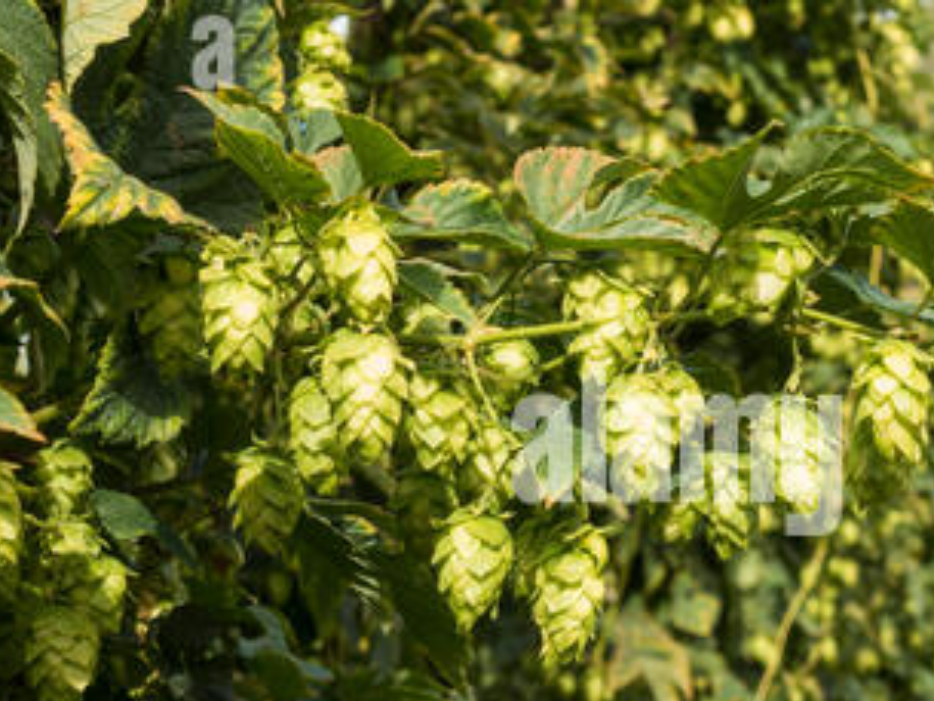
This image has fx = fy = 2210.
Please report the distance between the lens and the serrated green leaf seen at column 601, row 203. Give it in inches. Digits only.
23.5
